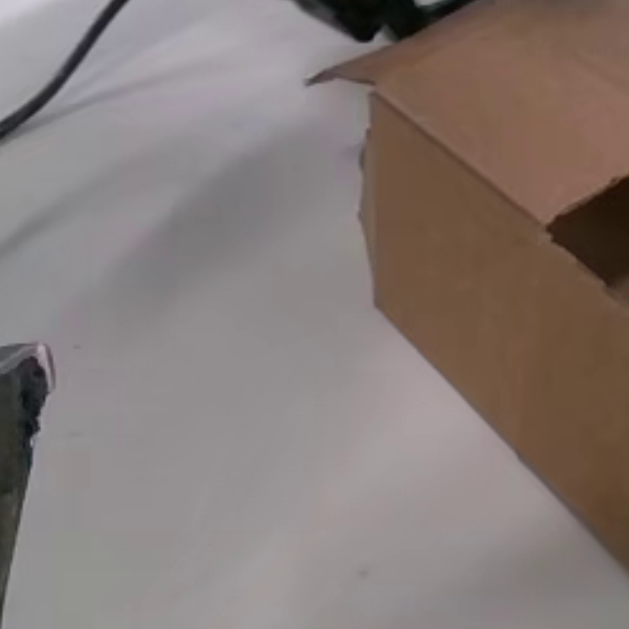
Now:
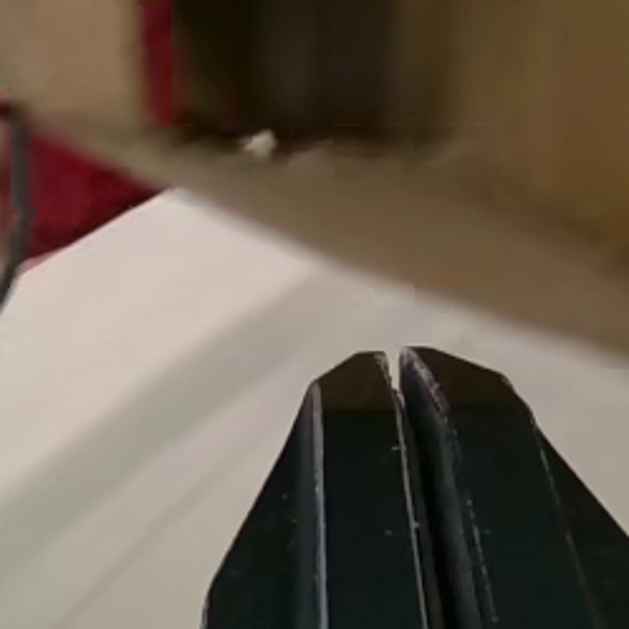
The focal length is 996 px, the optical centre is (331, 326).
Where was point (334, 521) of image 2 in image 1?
on the gripper
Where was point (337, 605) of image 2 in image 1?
on the gripper
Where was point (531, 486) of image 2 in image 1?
on the gripper
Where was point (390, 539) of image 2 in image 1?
on the gripper
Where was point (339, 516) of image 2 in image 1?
on the gripper
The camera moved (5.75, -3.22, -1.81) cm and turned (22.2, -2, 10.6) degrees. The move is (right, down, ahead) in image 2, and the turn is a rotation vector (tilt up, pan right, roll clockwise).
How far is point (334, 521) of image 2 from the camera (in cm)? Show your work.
In image 1: it moves with the camera, so can't triangulate
Estimated depth: about 6.7 cm
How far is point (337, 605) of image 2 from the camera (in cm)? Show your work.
In image 1: it moves with the camera, so can't triangulate
Estimated depth: about 6.1 cm
